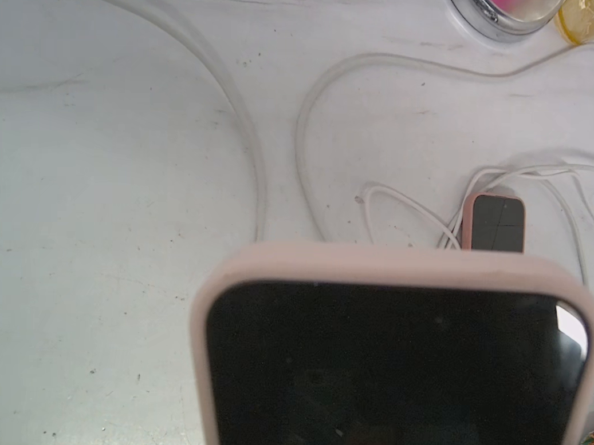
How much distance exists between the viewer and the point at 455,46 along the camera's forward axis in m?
0.321

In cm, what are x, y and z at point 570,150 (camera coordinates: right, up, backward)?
(28.2, 7.0, -36.1)

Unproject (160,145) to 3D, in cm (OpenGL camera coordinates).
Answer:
(-8.0, 4.3, -25.9)

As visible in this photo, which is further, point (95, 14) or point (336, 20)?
point (336, 20)

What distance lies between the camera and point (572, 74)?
36.2cm

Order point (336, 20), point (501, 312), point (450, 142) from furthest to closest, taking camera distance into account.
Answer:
point (450, 142), point (336, 20), point (501, 312)

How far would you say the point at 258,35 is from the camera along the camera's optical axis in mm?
276

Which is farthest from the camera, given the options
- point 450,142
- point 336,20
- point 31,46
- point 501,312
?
point 450,142

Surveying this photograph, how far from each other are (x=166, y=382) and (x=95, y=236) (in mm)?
94

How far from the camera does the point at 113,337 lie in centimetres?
24.9

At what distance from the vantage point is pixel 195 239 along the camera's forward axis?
26.3 centimetres

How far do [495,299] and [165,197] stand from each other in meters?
0.230

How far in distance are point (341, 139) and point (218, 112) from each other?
86mm

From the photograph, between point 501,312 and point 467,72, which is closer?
point 501,312

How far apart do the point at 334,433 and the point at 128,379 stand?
8.44 inches

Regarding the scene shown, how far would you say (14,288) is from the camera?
0.237 meters

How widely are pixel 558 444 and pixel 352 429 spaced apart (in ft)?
0.127

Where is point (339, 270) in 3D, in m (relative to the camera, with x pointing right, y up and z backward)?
(0.007, -0.007, -0.061)

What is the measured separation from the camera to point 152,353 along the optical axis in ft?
0.834

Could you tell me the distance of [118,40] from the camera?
0.254 m

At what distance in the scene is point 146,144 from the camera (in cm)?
25.6

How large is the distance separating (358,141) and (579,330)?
25.1 cm

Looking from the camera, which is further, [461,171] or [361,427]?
[461,171]
